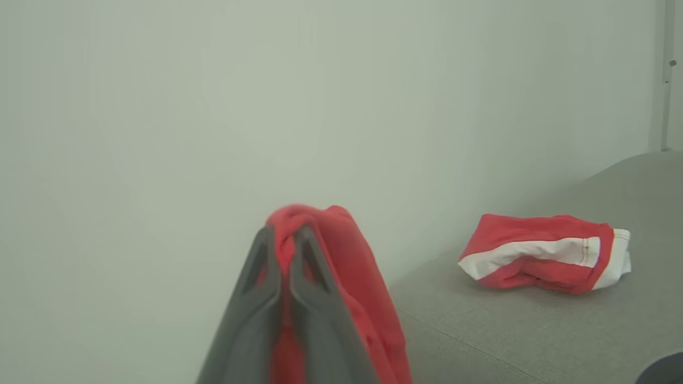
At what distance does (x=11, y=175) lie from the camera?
414mm

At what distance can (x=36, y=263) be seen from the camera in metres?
0.443

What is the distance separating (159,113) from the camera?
513mm

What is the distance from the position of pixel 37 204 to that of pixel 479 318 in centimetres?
61.4

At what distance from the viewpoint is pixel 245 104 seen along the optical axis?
1.938ft

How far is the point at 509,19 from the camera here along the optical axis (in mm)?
937

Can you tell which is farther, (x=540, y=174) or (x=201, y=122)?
(x=540, y=174)

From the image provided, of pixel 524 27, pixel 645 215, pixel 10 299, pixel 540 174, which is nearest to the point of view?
pixel 10 299

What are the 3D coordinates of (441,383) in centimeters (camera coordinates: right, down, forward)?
(14.0, 26.6, 52.0)

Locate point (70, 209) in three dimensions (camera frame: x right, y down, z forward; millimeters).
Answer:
(-366, 22, 460)

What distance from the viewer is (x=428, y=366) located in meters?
0.540

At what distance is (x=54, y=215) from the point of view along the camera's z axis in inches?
17.67

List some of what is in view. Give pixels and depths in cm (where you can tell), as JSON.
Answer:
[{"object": "grey seat", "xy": [642, 314], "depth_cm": 46.7}, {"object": "red fabric", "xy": [352, 276]}]

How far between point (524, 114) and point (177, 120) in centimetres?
91.5

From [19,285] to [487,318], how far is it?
635 millimetres

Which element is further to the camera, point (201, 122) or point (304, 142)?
point (304, 142)

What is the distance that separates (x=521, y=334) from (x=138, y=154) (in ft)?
1.856

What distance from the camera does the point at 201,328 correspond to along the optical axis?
602 millimetres
